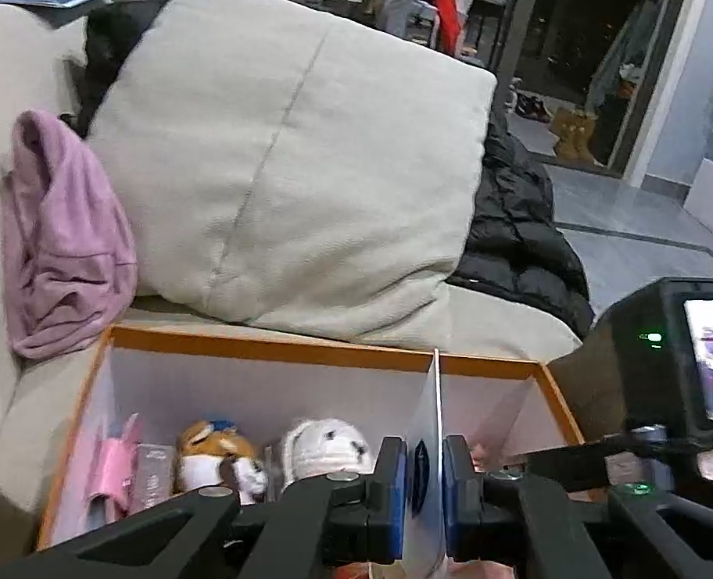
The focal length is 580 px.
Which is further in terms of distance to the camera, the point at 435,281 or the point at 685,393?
the point at 435,281

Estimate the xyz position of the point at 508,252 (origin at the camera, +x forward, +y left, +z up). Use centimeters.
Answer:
(72.0, -19.1, 4.7)

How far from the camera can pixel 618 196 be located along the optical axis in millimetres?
2525

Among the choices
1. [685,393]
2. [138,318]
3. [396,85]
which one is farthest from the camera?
[396,85]

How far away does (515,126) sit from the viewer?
319.9 centimetres

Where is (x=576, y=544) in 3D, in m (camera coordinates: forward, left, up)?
(0.072, -0.030, -0.036)

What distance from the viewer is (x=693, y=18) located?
2.27 m

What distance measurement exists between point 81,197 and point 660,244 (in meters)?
2.22

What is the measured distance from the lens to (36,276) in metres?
0.46

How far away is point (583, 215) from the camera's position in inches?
87.36

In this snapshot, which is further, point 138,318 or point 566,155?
point 566,155

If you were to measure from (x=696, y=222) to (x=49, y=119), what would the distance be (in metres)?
2.76

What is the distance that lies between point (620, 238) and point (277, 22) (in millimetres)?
1845

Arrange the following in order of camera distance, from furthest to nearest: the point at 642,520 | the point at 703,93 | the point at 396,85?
1. the point at 703,93
2. the point at 396,85
3. the point at 642,520

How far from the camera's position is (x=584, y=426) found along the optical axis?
1.719ft

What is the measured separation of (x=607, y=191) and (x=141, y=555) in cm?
279.8

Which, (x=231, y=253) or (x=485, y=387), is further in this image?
(x=231, y=253)

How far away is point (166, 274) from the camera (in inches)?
20.51

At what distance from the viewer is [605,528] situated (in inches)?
3.23

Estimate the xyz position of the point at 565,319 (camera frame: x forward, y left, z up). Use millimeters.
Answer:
(717, -267, -37)

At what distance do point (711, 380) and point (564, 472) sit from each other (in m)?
0.07

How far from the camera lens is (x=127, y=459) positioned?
31.3cm

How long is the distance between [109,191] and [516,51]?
2.27 m
